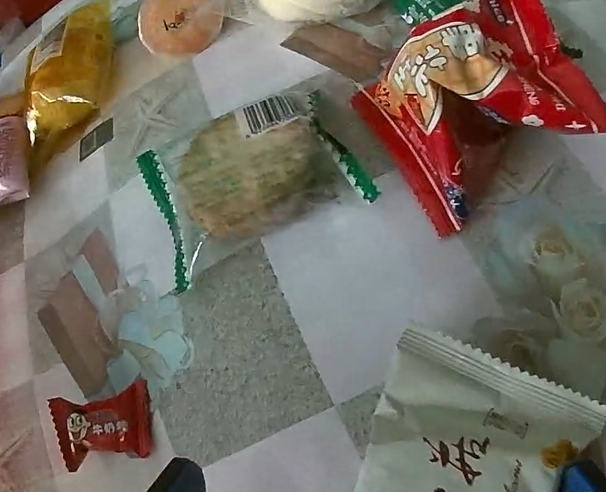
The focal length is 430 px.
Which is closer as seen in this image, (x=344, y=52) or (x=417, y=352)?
(x=417, y=352)

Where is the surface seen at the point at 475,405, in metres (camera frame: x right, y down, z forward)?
(0.050, 0.045, 0.109)

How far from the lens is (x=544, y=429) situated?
0.10m

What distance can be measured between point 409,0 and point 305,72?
65 millimetres

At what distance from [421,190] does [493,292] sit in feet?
0.15

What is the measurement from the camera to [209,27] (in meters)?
0.24

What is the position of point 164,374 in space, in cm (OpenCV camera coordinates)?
(-5.9, 5.0, 16.4)

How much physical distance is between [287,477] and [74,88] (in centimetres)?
26.7

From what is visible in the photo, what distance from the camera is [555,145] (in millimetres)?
152

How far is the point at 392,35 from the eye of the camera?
0.673 ft

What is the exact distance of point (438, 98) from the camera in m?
0.14

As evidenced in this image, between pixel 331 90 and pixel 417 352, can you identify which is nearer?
pixel 417 352

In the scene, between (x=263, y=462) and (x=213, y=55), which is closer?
(x=263, y=462)

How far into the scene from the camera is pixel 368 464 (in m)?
0.11

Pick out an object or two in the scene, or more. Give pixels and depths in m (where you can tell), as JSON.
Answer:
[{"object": "small red candy", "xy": [101, 424], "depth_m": 0.161}, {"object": "clear-wrapped cracker", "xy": [250, 165]}, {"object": "round orange snack", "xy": [181, 16], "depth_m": 0.228}, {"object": "red packet", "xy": [478, 82]}]

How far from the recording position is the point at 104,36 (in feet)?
0.91

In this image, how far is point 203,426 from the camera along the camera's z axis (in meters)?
0.15

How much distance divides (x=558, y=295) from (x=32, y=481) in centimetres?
26.1
